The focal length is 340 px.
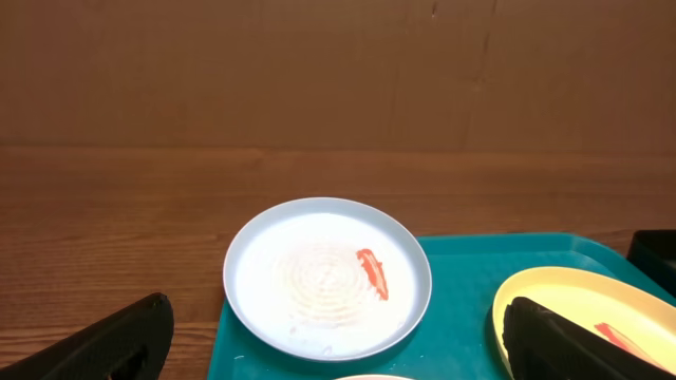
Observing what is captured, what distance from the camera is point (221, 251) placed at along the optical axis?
0.363 metres

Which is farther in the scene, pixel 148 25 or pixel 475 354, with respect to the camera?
pixel 148 25

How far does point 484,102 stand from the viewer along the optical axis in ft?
2.008

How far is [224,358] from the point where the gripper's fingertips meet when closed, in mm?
191

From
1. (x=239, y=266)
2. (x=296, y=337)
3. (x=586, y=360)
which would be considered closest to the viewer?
(x=586, y=360)

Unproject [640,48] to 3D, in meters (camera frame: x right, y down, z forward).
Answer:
(0.526, -0.250, 0.594)

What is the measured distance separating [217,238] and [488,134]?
51.7 centimetres

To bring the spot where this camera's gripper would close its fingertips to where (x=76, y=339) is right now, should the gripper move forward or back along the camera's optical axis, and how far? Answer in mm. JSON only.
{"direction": "back", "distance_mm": 29}

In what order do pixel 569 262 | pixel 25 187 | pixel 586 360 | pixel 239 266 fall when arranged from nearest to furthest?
1. pixel 586 360
2. pixel 239 266
3. pixel 569 262
4. pixel 25 187

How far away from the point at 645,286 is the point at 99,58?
747 mm

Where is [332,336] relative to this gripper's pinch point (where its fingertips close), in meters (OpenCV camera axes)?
(-0.005, 0.081, 0.176)

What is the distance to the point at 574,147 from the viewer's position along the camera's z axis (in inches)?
26.69

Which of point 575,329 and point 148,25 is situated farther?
point 148,25

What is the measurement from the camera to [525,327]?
0.086 m

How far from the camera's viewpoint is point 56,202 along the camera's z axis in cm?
42.3

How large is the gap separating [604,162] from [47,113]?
3.199 feet

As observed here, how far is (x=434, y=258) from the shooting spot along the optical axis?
14.61 inches

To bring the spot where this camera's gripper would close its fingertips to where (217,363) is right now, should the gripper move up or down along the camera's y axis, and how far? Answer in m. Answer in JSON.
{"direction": "down", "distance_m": 0.086}

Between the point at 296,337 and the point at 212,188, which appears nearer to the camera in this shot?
the point at 296,337

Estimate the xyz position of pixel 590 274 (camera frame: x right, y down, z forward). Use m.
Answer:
(0.245, 0.082, 0.331)

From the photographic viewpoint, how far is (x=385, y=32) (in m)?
0.537

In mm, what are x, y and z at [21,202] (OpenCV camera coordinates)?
(-393, 14, 419)

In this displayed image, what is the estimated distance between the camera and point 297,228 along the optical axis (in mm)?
359

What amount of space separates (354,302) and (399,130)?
1.291 ft

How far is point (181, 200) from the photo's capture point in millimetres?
444

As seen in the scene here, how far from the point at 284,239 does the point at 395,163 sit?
29.3 cm

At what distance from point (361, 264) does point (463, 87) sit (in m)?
0.409
